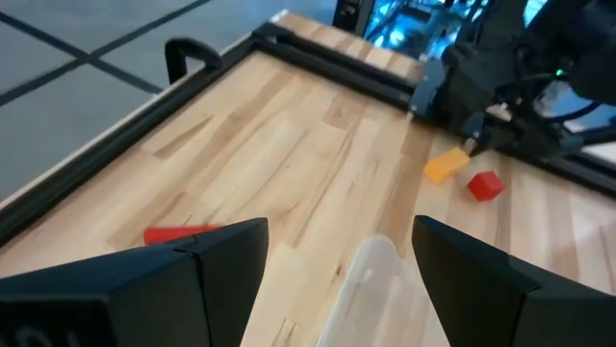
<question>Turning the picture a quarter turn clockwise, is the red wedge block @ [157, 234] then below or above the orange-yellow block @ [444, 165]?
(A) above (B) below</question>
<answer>A</answer>
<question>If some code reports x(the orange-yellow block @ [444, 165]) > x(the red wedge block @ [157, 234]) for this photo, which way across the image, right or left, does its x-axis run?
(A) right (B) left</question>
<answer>A</answer>
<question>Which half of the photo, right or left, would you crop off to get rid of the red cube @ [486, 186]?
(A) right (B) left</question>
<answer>A</answer>
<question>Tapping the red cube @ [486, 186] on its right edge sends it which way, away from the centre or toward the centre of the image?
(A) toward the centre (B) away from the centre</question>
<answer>A</answer>
